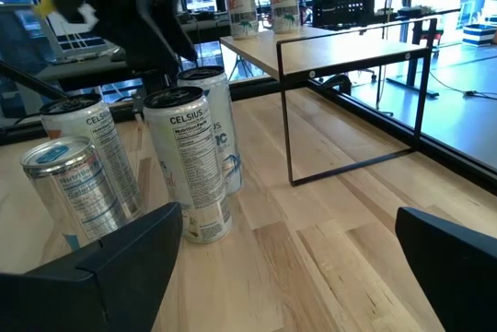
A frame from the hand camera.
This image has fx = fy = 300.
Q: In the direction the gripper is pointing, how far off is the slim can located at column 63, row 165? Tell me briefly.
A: Close to 0.117m.
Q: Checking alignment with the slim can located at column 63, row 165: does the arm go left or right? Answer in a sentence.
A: It's left for the slim can located at column 63, row 165.
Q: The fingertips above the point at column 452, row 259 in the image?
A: Yes.
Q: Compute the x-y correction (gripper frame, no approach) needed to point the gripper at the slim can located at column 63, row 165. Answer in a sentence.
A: Move the gripper 0.169m left and 0.024m down.
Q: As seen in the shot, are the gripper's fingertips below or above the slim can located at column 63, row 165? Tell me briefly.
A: The gripper's fingertips appear below the slim can located at column 63, row 165 in the shot.
